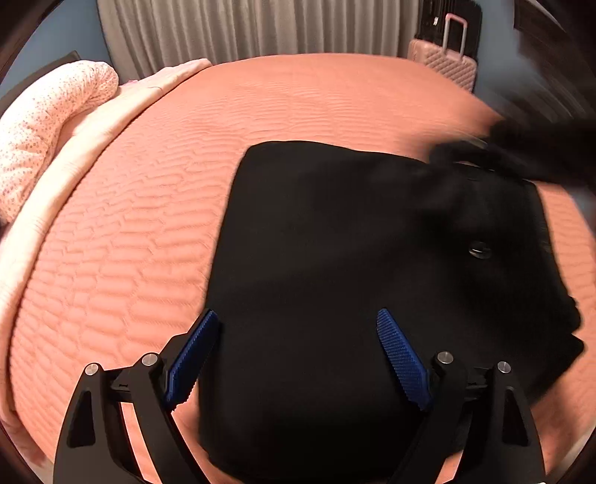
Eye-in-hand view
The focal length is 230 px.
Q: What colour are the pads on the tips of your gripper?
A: Blue
Q: farther from camera: pixel (359, 178) than the folded black fabric pants at (354, 268)?
A: Yes.
Q: Range to the quilted salmon bedspread at (149, 223)? Roughly is fine.
A: The quilted salmon bedspread at (149, 223) sits 24 cm from the camera.
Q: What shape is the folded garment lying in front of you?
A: It is roughly rectangular, with uneven edges.
Q: Is it more than 50 cm from the camera to pixel (361, 169)?
A: No.
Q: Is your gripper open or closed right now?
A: Open
